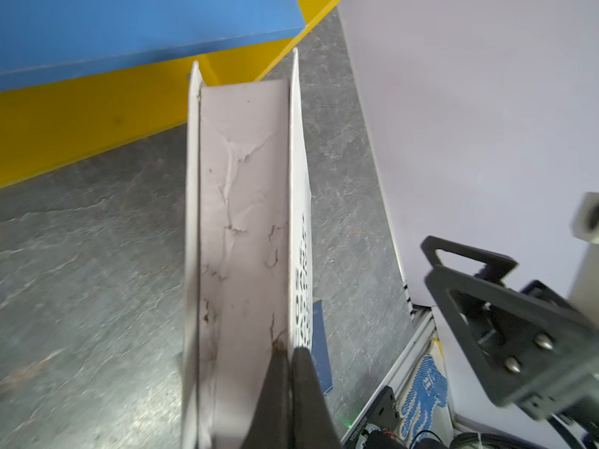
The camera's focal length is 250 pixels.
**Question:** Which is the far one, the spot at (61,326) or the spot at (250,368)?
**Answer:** The spot at (61,326), it's more distant.

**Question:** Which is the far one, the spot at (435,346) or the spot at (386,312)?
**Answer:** The spot at (435,346), it's more distant.

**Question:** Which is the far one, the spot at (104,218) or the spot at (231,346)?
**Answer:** The spot at (104,218), it's more distant.

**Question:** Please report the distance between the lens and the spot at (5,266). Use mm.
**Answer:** The depth is 172 mm.

